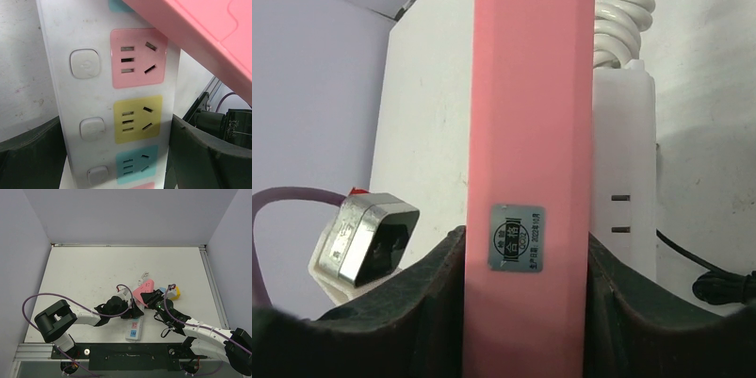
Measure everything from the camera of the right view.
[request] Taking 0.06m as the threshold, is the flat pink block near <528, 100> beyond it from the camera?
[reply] yes
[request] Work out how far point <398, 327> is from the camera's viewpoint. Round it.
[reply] The camera is 6cm from point <398, 327>.
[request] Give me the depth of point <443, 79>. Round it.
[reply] Maybe 59cm.
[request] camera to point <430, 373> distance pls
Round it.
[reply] 8cm, roughly.
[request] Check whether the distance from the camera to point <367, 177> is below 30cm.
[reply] no
